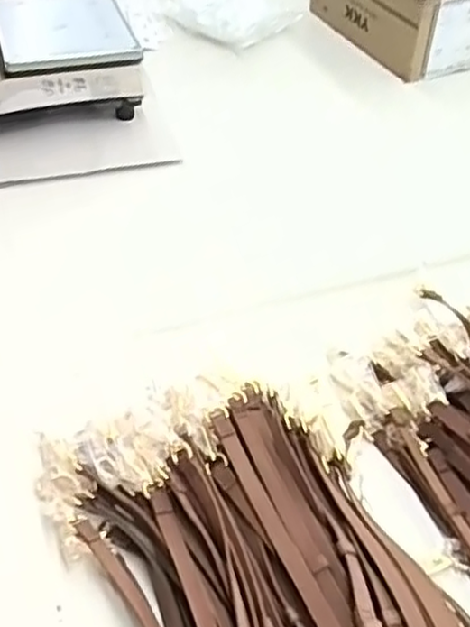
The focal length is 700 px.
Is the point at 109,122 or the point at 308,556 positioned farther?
the point at 109,122

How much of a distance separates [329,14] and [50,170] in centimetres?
69.8

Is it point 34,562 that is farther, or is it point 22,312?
point 22,312

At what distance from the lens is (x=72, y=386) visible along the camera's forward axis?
791mm

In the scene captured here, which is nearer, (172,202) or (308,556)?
(308,556)

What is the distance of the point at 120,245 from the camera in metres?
1.068

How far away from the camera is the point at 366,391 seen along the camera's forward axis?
0.776m

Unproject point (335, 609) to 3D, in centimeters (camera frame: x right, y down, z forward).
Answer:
(7.8, 23.4, 58.0)

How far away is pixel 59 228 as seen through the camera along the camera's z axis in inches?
40.83

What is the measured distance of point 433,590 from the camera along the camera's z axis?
631mm

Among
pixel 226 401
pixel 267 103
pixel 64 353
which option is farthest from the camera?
pixel 267 103

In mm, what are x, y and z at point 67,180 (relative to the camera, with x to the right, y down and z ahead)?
(-253, -200, 1035)

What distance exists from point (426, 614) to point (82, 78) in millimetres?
838

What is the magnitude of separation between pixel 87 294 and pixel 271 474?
1.513ft

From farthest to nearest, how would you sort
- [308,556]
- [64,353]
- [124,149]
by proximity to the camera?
[124,149] → [64,353] → [308,556]

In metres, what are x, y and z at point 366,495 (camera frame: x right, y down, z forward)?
(0.128, 0.179, 0.718)

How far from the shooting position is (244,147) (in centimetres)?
116.1

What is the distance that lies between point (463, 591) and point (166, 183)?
0.696 meters

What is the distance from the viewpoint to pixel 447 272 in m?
0.919

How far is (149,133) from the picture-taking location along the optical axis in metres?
1.089

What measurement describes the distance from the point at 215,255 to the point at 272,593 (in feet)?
1.996

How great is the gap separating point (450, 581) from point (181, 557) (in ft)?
0.791

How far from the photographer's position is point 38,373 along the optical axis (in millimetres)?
812
